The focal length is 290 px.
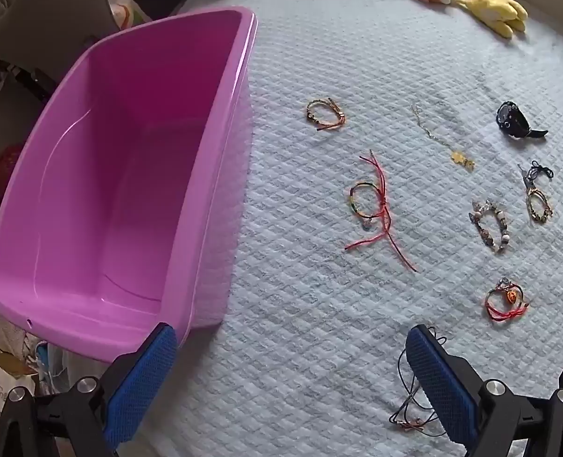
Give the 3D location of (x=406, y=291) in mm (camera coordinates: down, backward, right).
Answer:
(73, -309, 147)

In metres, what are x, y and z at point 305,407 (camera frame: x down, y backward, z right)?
(0.198, -0.273, 0.025)

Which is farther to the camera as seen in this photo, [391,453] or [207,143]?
[391,453]

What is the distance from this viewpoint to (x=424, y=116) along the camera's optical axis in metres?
0.394

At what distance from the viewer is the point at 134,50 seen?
29.0 centimetres

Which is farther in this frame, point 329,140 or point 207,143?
point 329,140

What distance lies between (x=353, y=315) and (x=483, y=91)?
49.6cm

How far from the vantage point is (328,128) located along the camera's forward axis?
0.395m

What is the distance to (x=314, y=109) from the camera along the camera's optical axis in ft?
1.348

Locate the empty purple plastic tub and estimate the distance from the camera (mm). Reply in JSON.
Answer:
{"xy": [115, 195], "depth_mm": 383}

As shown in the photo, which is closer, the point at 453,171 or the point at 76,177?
the point at 76,177

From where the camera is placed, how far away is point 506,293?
0.285 meters

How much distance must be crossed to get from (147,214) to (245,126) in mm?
184

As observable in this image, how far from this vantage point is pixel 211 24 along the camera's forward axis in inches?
10.44

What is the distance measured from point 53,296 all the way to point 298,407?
31.2 centimetres

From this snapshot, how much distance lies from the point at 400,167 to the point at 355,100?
135 mm

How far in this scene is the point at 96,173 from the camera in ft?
1.118

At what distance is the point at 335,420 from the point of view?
26.4 cm
